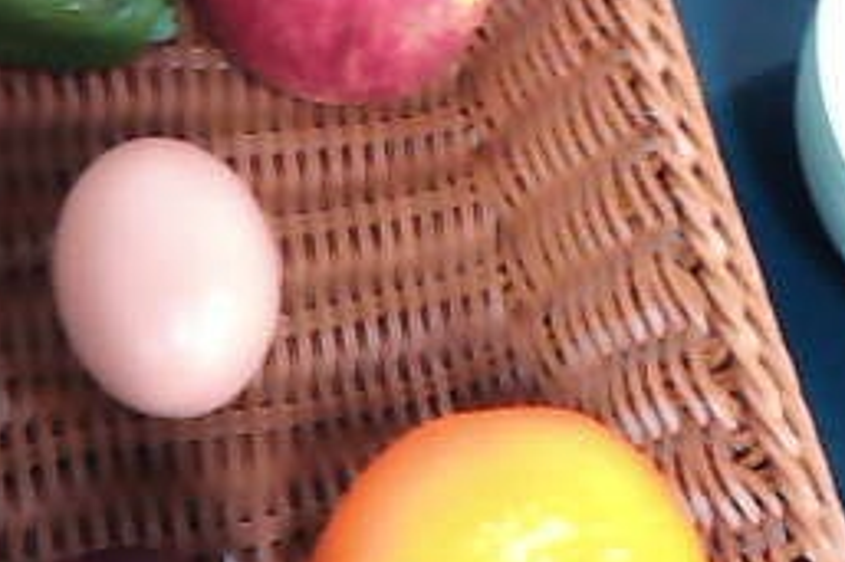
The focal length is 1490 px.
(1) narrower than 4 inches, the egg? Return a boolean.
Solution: True
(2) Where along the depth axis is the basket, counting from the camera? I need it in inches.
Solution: About 13.9 inches
